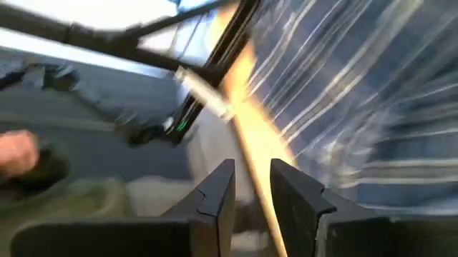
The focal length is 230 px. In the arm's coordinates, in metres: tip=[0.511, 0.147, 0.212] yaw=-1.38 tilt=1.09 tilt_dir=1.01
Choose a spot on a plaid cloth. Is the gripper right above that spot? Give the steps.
Plaid cloth: at (353, 83)
Spot straight below the gripper: (406, 183)
Gap right in the picture ≈ -0.028 m
Gap up in the picture ≈ 0.113 m
Picture right, in the arm's axes = (cos(yaw), sin(yaw)) = (cos(-1.38), sin(-1.38)) = (0.190, -0.982)
Picture up, in the arm's axes = (-sin(yaw), cos(yaw)) = (0.982, 0.190)
Move = gap right × picture right + gap up × picture up = -0.028 × (0.190, -0.982) + 0.113 × (0.982, 0.190) = (0.106, 0.049) m
Goal = tip + move = (0.511, 0.147) + (0.106, 0.049) = (0.617, 0.196) m
Distance to move = √(0.106² + 0.049²) = 0.117 m
Lined up (within 0.02 m)? 0.117 ≥ 0.02, so no
